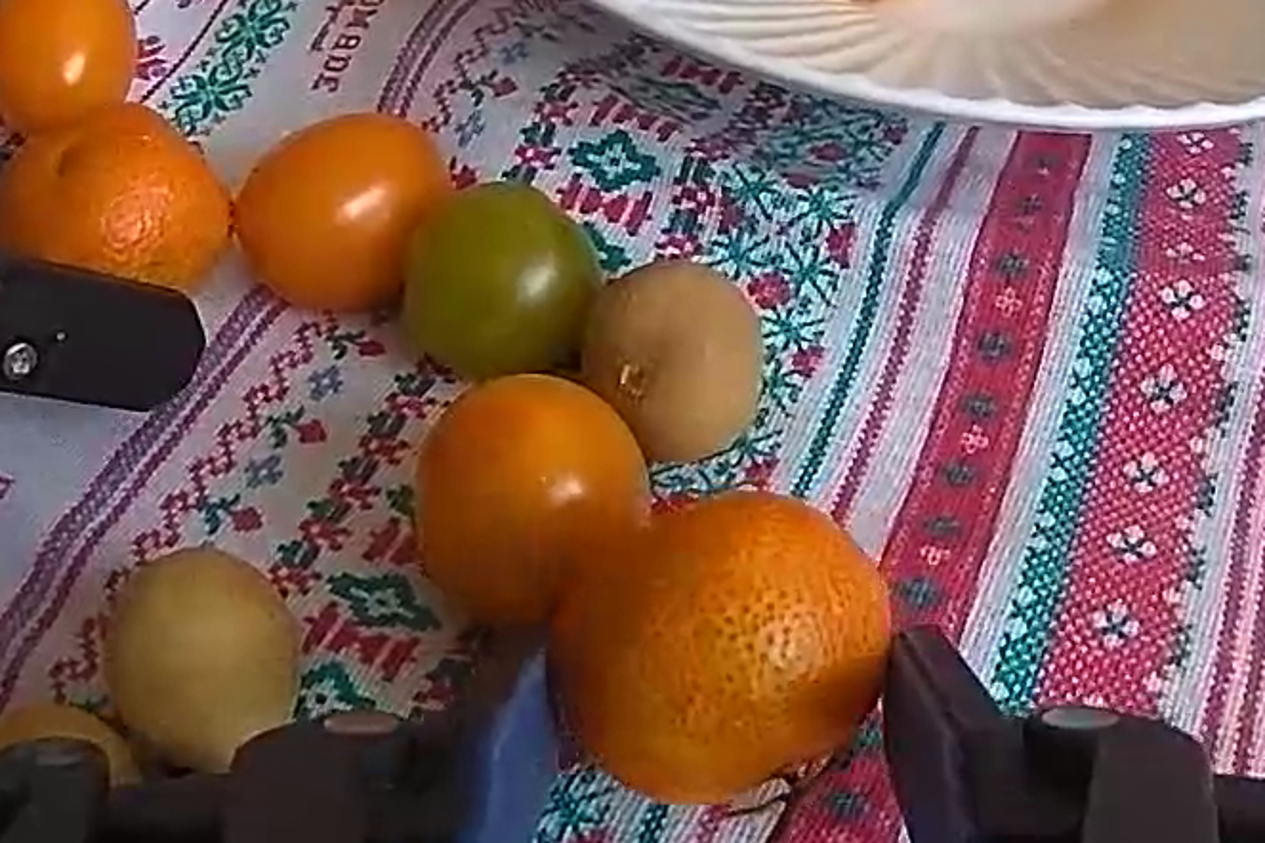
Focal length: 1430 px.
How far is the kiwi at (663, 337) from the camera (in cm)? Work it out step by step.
Real size ≈ 2.8 cm
Edge pixels: (616, 280), (744, 434)
Size in pixels = √((744 - 616)² + (434 - 280)²) = 200 px
Distance = focal length · real size / size in pixels = 1430 · 2.8 / 200 = 20.0 cm
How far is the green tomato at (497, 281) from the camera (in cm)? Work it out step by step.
Real size ≈ 2.9 cm
Edge pixels: (411, 254), (589, 311)
Size in pixels = √((589 - 411)² + (311 - 254)²) = 187 px
Distance = focal length · real size / size in pixels = 1430 · 2.9 / 187 = 22.2 cm
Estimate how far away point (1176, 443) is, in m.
0.21
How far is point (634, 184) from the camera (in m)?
0.24
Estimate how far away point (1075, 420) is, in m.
0.21
